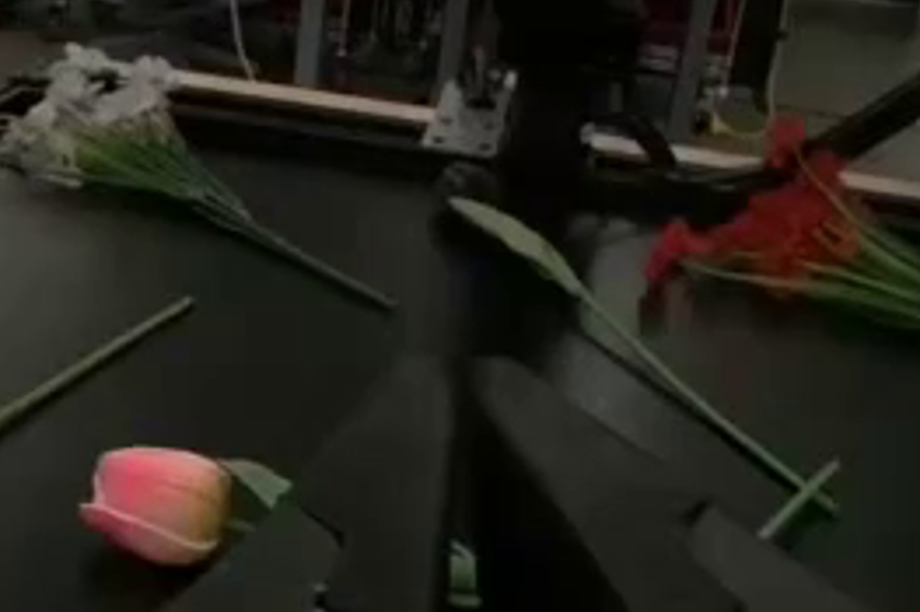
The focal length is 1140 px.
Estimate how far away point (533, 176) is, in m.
0.739
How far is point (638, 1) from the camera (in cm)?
70.8
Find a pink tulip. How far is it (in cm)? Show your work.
Location: (159, 505)
Edge pixels: (97, 482), (223, 524)
Size in pixels = sqrt((223 - 97)**2 + (524 - 482)**2) = 133 px
Physical size ~ 4.3 cm
Depth = focal length * physical size / size in pixels = 1140 * 4.3 / 133 = 36.9 cm
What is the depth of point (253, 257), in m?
0.598
